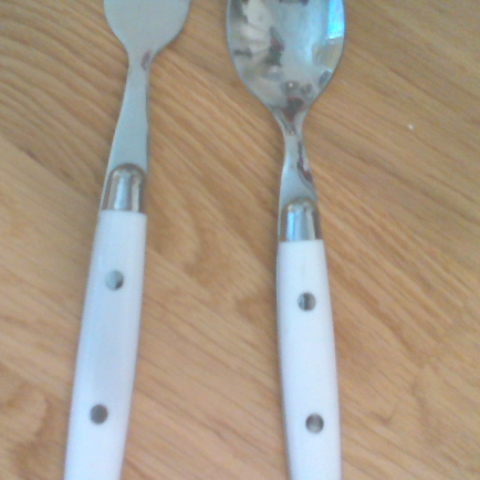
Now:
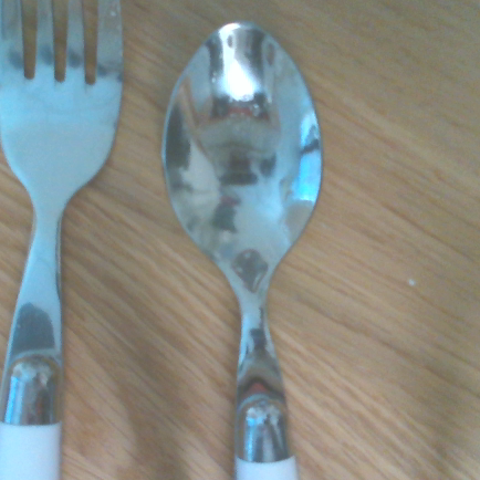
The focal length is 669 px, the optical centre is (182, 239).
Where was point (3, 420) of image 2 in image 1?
[105, 208]
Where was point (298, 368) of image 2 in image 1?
[324, 191]
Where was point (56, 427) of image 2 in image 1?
[144, 217]
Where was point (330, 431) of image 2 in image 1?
[348, 239]
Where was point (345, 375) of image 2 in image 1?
[360, 196]
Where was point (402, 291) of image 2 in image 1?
[403, 134]
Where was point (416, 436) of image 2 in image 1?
[414, 244]
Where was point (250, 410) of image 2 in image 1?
[290, 207]
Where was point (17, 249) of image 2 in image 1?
[113, 95]
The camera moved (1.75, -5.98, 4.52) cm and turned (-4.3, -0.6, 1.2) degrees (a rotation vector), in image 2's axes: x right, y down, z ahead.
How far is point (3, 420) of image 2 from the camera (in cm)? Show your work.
Match in image 1: (105, 208)
Lens distortion: small
Without the rotation = (105, 208) rotated by (4.3, 0.6, -1.2) degrees = (110, 159)
Disparity in y = 159 − 420 = -261 px
Pixels from centre = 159 − 239 = -80 px
Depth = (focal length × move down − pixels from centre × move ahead) / disparity = (669 × (-5.98) − (-80) × 4.52) / (-261) = (-4000.62 − (-361.6)) / (-261) = -3639.02 / (-261) = 13.9 cm
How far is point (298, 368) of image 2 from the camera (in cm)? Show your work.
Match in image 1: (324, 191)
Lens distortion: small
Without the rotation = (324, 191) rotated by (4.3, 0.6, -1.2) degrees = (331, 137)
Disparity in y = 137 − 368 = -231 px
Pixels from centre = 137 − 239 = -102 px
Depth = (focal length × move down − pixels from centre × move ahead) / disparity = (669 × (-5.98) − (-102) × 4.52) / (-231) = (-4000.62 − (-461.04)) / (-231) = -3539.58 / (-231) = 15.3 cm
